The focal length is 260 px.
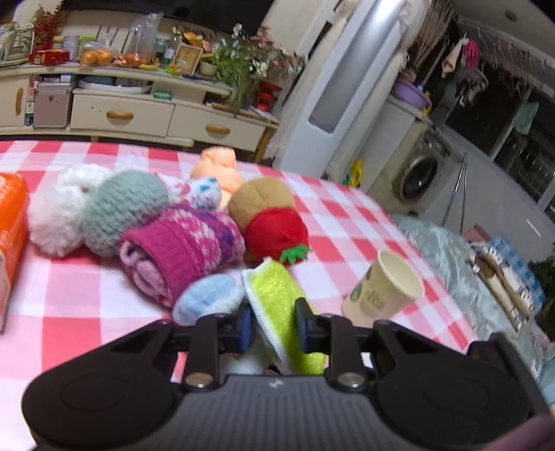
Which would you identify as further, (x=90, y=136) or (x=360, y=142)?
(x=360, y=142)

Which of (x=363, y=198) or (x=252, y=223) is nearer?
(x=252, y=223)

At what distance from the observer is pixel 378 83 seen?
1125 millimetres

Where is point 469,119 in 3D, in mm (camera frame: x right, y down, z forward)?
(1879, -1202, 1774)

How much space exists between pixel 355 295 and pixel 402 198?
1818 mm

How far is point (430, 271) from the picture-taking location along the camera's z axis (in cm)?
49.2

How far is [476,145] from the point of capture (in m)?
1.795

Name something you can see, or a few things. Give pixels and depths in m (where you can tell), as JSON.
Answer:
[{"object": "paper cup", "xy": [385, 288], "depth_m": 0.229}, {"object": "pale blue fluffy sock", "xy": [208, 300]}]

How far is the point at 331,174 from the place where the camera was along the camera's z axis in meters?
1.470

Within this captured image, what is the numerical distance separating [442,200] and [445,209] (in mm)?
97

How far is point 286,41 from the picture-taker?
1187mm

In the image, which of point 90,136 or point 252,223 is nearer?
point 252,223

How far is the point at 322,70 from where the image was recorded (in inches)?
43.33

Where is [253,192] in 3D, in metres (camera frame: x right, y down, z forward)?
(-0.021, -0.050, 0.246)

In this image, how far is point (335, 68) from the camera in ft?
3.575

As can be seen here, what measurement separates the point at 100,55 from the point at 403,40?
1.468 metres

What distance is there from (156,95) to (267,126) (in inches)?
23.98

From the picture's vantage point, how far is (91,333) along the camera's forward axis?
0.142m
